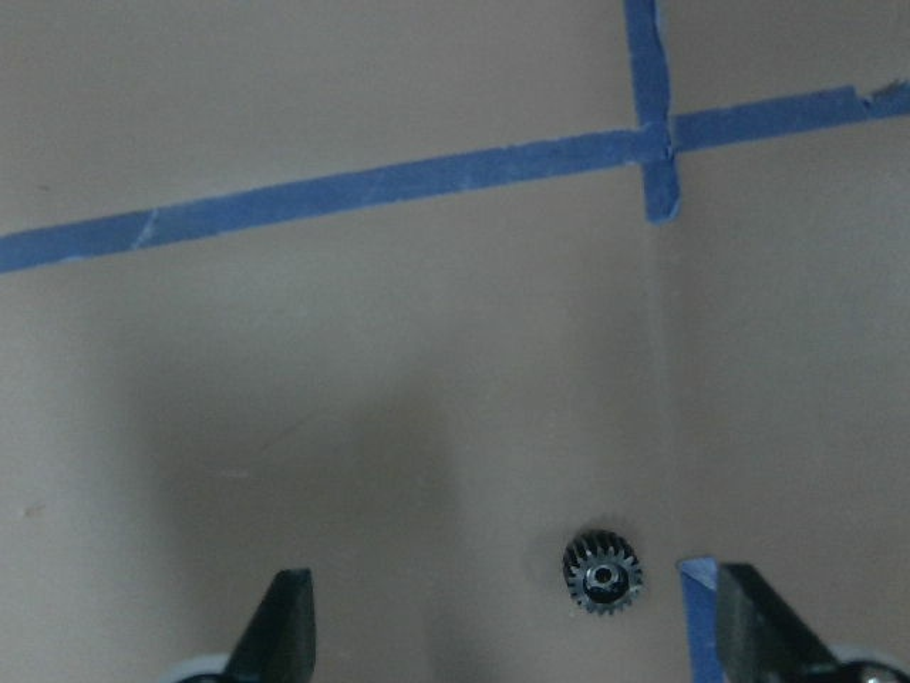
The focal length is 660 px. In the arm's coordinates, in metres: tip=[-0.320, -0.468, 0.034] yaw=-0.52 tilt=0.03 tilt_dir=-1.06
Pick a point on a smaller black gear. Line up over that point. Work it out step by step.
Smaller black gear: pixel (602, 569)
Where the gripper would land: (498, 522)
Error right in the picture ≈ 0.030 m
Error up in the picture ≈ -0.014 m
Picture right, in the arm's axes = (cos(yaw), sin(yaw)) = (cos(-0.52), sin(-0.52)) = (0.868, -0.497)
Picture up, in the arm's axes = (-sin(yaw), cos(yaw)) = (0.497, 0.868)
Move = error right × picture right + error up × picture up = 0.030 × (0.868, -0.497) + (-0.014) × (0.497, 0.868) = (0.019, -0.027) m
Target = tip + move = (-0.320, -0.468) + (0.019, -0.027) = (-0.301, -0.495) m
Length of the move = √(0.019² + (-0.027)²) = 0.033 m
Lined up before moving (within 0.02 m)? 0.033 ≥ 0.02, so no
